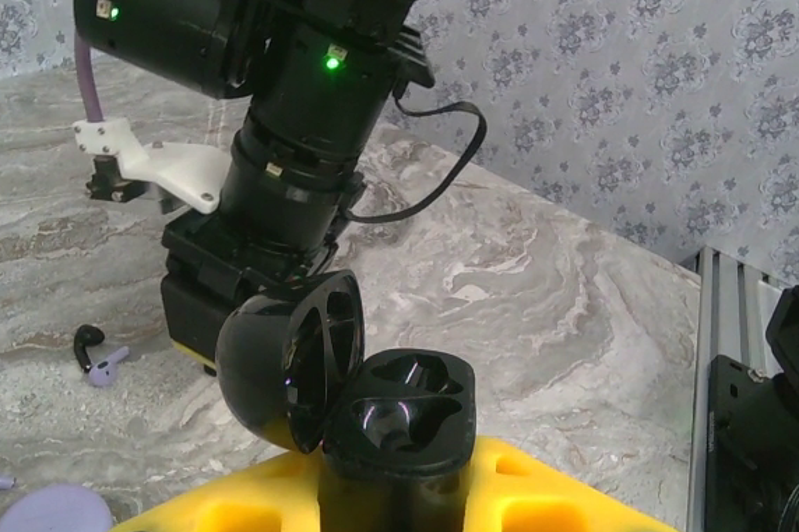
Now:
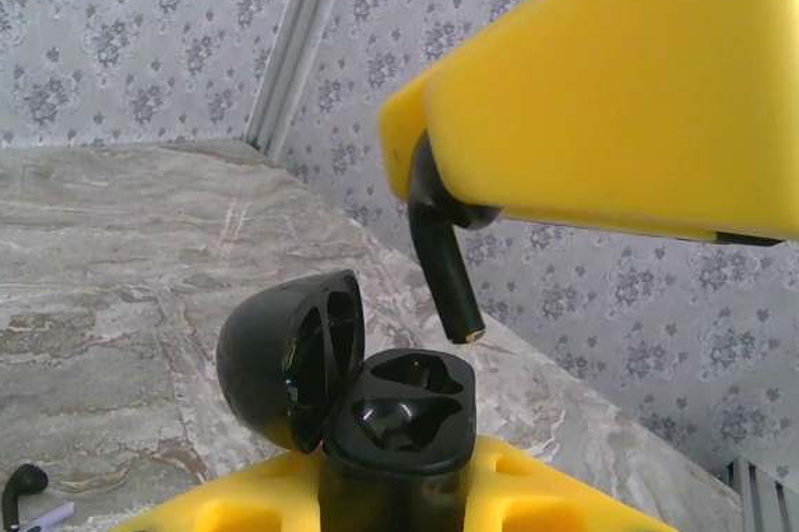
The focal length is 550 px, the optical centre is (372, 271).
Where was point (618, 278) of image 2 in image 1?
[579, 101]
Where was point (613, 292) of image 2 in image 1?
[577, 115]
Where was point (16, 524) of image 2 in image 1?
[89, 364]
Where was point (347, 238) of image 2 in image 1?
hidden
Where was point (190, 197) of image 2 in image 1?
[165, 98]
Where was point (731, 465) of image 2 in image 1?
[698, 255]
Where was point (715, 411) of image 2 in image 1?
[681, 209]
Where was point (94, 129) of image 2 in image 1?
[59, 49]
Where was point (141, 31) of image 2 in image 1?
out of view
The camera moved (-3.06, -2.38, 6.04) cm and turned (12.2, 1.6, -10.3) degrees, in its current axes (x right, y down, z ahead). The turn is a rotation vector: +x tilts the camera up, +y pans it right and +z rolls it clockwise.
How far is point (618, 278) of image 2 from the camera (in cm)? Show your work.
Match in image 1: (579, 101)
Lens distortion: small
Without the rotation = (579, 101) rotated by (-12.2, -1.6, 10.3) degrees = (571, 260)
Shift in x = 571 - 618 = -47 px
Pixels from centre = 571 - 372 = 199 px
Depth = (focal length × move right - pixels from centre × move ahead) / shift = (550 × (-3.06) - 199 × 6.04) / (-47) = (-1683 - 1201.96) / (-47) = -2884.96 / (-47) = 61.4 cm
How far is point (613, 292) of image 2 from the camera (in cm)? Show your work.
Match in image 1: (577, 115)
Lens distortion: small
Without the rotation = (577, 115) rotated by (-12.2, -1.6, 10.3) degrees = (567, 272)
Shift in x = 567 - 613 = -46 px
Pixels from centre = 567 - 372 = 195 px
Depth = (focal length × move right - pixels from centre × move ahead) / shift = (550 × (-3.06) - 195 × 6.04) / (-46) = (-1683 - 1177.8) / (-46) = -2860.8 / (-46) = 62.2 cm
